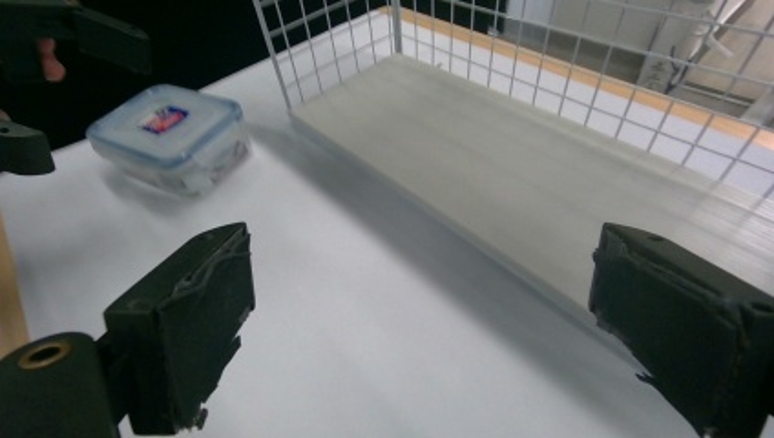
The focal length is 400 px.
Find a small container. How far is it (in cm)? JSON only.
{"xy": [170, 135], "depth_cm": 32.6}
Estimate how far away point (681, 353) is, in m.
0.069
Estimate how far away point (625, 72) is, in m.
1.394
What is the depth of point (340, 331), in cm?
25.0
